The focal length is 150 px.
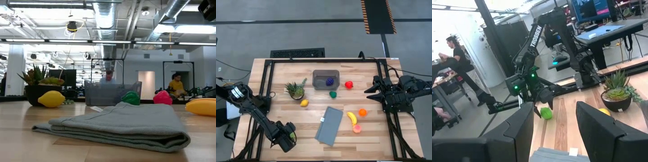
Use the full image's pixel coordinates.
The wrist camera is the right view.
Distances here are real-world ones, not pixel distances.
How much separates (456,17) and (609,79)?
13.976 ft

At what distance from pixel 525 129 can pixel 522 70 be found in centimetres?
49.8

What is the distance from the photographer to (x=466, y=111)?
3788 millimetres

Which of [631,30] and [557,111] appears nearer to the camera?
[557,111]

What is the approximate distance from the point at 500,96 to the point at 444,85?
141.8cm

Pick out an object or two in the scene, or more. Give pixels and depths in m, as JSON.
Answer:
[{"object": "fruit", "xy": [545, 113], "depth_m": 0.637}]

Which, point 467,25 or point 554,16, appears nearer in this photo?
point 554,16

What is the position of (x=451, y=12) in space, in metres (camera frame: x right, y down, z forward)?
(-2.183, -1.714, 3.632)

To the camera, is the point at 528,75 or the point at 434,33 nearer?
the point at 528,75

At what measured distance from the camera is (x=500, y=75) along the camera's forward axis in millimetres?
4519

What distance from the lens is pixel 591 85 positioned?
0.744m

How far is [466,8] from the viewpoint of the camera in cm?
364.4

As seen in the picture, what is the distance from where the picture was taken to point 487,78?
4291 mm

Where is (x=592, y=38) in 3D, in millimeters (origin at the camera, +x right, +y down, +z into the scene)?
(386, -309, 1073)

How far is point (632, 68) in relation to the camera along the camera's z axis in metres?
0.734

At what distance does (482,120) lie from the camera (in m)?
2.918

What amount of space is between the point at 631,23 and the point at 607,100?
819 millimetres

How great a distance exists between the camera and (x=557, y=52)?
1.415 m
